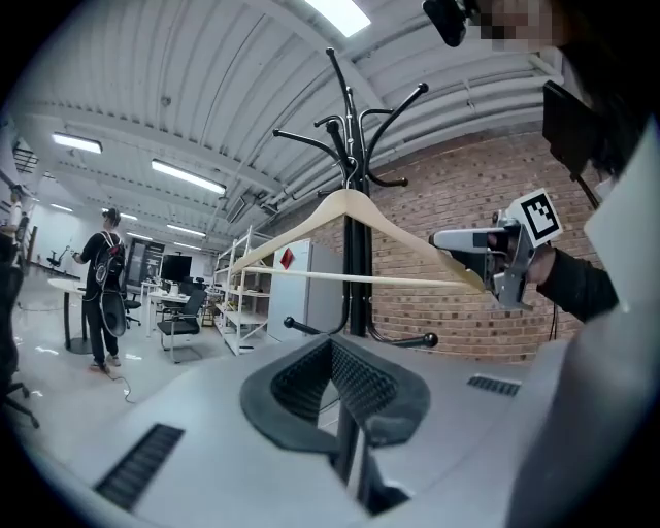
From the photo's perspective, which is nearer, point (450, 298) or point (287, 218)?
point (450, 298)

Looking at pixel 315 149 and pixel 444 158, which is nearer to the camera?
pixel 444 158

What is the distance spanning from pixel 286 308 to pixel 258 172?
2.255 meters

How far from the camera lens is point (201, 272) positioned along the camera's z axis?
4.152 meters

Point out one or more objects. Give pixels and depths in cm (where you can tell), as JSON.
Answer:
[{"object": "brick wall", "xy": [454, 196], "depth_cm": 103.9}, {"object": "black coat rack", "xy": [358, 304], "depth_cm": 28.5}, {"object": "person", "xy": [103, 283]}, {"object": "wooden hanger", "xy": [397, 230]}]

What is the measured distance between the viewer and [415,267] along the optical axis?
1.198 m

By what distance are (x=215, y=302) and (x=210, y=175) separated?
3061 millimetres

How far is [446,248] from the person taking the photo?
188 millimetres

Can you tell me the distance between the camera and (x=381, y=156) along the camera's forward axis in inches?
58.60

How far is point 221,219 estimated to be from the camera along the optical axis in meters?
3.419

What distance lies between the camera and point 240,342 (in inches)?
79.68

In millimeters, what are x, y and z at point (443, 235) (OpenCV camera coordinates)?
(159, -38, 188)

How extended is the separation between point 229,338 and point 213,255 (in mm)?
3305

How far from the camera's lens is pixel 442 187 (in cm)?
111.2

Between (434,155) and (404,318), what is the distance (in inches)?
62.20

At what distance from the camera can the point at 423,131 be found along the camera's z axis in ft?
3.670

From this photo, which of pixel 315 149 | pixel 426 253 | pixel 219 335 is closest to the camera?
pixel 426 253

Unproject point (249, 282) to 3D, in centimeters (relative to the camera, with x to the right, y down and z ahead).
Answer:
(-180.5, 43.1, 323.6)
